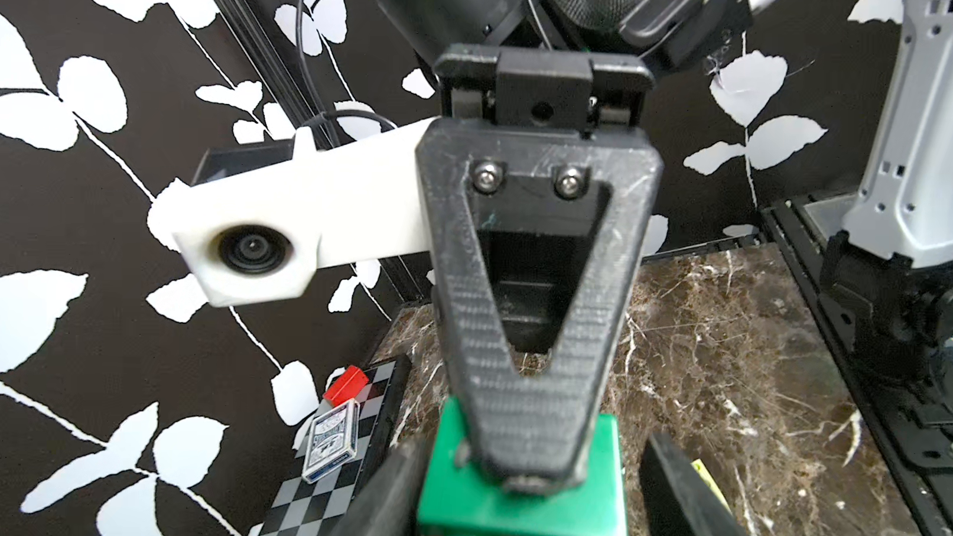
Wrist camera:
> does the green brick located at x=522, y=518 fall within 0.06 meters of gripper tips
Yes
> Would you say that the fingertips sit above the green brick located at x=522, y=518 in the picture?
Yes
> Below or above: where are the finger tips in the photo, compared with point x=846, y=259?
Below
